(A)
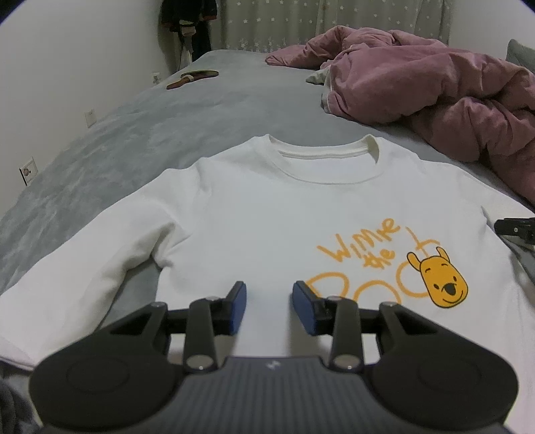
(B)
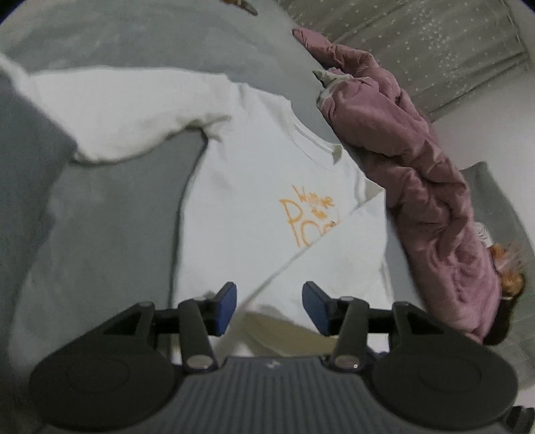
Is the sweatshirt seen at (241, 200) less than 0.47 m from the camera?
yes
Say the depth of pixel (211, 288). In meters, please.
approximately 0.164 m
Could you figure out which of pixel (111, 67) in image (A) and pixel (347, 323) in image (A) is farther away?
pixel (111, 67) in image (A)
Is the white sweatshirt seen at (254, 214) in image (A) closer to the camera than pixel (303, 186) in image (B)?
yes
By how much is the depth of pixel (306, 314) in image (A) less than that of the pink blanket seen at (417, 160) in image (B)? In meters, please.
0.389 m
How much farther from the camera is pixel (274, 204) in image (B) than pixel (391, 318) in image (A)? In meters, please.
0.185 m
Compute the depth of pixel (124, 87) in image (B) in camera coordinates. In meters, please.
approximately 0.163 m
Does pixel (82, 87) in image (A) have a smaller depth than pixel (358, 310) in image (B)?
no
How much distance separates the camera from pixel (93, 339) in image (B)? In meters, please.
approximately 0.058 m
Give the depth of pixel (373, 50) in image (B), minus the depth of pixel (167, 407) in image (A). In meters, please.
1.734 m
